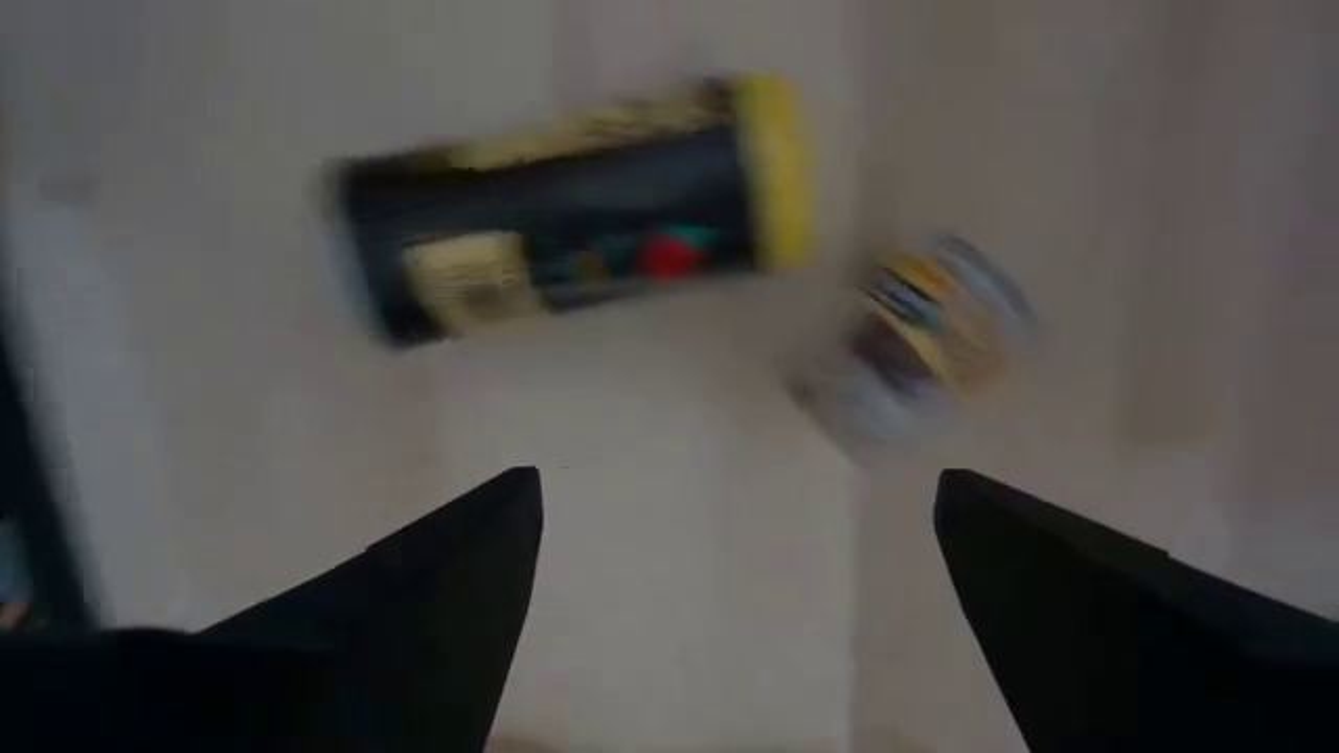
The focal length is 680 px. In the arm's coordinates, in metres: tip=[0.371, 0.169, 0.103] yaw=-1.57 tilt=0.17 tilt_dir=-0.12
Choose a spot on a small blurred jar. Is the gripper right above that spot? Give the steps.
Small blurred jar: at (919, 344)
Going straight down, the gripper lands at: (702, 380)
Gap right in the image: about 0.052 m
Gap up in the image: about 0.017 m
Image right, in the arm's axes = (cos(yaw), sin(yaw)) = (cos(-1.57), sin(-1.57)) = (0.001, -1.000)
Image up, in the arm's axes = (-sin(yaw), cos(yaw)) = (1.000, 0.001)
Move = gap right * image right + gap up * image up = 0.052 * (0.001, -1.000) + 0.017 * (1.000, 0.001) = (0.017, -0.052) m
New position = tip + move = (0.371, 0.169) + (0.017, -0.052) = (0.388, 0.117) m
Length of the move = sqrt(0.017^2 + (-0.052)^2) = 0.055 m
Lined up (within 0.02 m)? 0.055 >= 0.02, so no
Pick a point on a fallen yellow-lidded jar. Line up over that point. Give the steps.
Fallen yellow-lidded jar: at (576, 199)
Going straight down, the gripper lands at: (702, 380)
Gap right in the image: about -0.031 m
Gap up in the image: about 0.050 m
Image right, in the arm's axes = (cos(yaw), sin(yaw)) = (cos(-1.57), sin(-1.57)) = (0.001, -1.000)
Image up, in the arm's axes = (-sin(yaw), cos(yaw)) = (1.000, 0.001)
Move = gap right * image right + gap up * image up = -0.031 * (0.001, -1.000) + 0.050 * (1.000, 0.001) = (0.050, 0.031) m
New position = tip + move = (0.371, 0.169) + (0.050, 0.031) = (0.421, 0.200) m
Length of the move = sqrt(0.050^2 + 0.031^2) = 0.059 m
Lined up before the move (within 0.02 m)? 0.059 >= 0.02, so no
